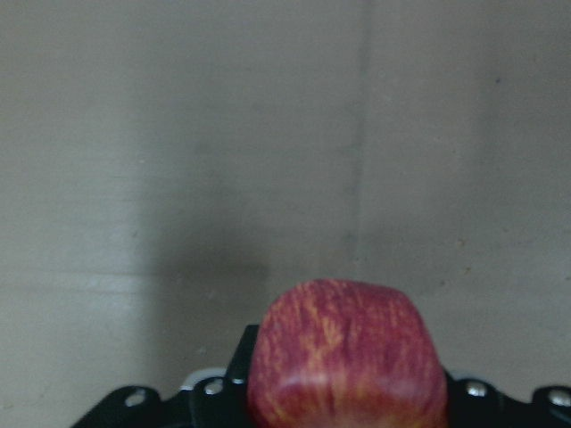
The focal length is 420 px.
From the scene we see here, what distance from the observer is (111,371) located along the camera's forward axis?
9.10 inches

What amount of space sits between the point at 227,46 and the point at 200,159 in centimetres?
5.7

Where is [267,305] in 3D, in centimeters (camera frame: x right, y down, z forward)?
(-1.4, 4.9, 22.2)

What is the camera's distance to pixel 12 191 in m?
0.218

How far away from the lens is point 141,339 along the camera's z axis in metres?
0.228

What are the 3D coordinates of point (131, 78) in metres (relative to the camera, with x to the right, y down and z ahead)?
(-0.080, -0.067, 0.207)

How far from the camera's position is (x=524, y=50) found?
19.9 centimetres

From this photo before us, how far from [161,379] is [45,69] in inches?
6.84

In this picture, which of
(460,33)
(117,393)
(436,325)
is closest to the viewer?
(117,393)

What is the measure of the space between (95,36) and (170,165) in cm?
7.2

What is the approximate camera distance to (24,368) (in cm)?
23.3

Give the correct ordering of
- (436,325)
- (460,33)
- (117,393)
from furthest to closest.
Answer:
(436,325) > (460,33) > (117,393)

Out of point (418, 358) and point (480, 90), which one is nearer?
point (418, 358)

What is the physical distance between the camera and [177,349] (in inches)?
8.97

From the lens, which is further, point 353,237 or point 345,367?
point 353,237

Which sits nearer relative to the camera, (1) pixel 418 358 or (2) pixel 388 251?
(1) pixel 418 358

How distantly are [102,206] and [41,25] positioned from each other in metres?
0.093

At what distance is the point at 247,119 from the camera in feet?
0.682

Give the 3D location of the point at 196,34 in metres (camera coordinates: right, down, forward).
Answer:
(-0.047, -0.087, 0.202)

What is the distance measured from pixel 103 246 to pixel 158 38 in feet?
0.361

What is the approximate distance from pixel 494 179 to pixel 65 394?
26.0 centimetres

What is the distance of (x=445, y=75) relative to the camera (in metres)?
0.202

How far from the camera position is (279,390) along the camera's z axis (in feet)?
0.356
